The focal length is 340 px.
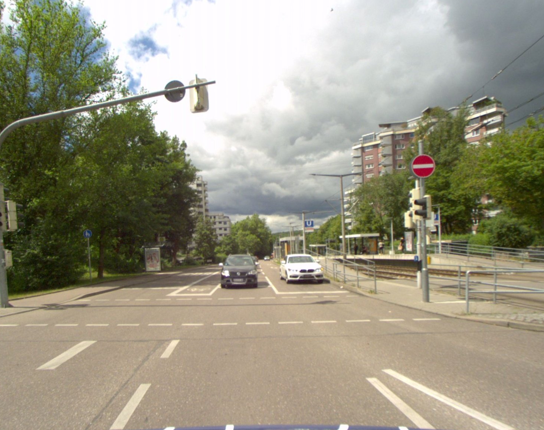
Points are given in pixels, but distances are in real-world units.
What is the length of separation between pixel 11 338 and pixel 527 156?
1474 inches

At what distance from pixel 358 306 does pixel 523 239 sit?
32775 millimetres

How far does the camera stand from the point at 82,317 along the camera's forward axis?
326 inches

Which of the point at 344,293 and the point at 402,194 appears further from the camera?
the point at 402,194

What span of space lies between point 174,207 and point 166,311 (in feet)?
81.1

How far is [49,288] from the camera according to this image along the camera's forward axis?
1516cm

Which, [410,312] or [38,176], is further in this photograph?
[38,176]

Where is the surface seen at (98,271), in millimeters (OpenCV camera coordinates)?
(-14925, 4743, 26839)

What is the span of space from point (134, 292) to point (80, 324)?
6.85 m

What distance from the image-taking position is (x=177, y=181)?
32.2 m

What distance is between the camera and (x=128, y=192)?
68.0ft

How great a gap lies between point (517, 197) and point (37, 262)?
36.0m

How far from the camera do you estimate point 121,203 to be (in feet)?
74.2

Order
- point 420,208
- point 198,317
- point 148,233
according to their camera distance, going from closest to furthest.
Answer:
point 198,317 → point 148,233 → point 420,208

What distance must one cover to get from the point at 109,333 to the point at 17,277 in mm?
12004

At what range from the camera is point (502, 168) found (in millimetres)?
29093

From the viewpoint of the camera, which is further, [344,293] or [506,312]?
[344,293]

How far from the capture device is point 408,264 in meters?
31.7

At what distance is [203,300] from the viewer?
1122cm

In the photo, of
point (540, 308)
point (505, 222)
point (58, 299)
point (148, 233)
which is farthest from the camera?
point (505, 222)

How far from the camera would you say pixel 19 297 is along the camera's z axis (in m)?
13.3

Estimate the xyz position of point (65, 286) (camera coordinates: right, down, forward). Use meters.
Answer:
(-10.75, 3.63, 15.95)

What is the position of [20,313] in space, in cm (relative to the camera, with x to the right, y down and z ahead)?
(-711, 274, 842)
